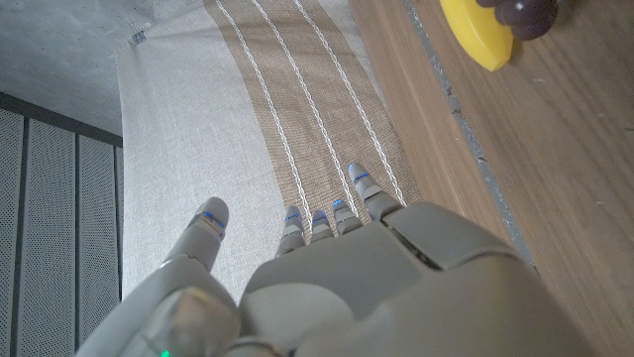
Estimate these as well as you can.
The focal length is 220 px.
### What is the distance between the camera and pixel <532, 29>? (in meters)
roughly 0.128 m

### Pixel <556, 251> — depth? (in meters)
roughly 0.186 m

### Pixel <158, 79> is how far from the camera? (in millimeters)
roughly 784 mm

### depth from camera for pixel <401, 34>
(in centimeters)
roughly 35.6 cm

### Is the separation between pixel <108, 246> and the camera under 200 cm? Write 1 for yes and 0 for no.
1

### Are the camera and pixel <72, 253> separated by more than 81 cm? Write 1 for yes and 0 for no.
1

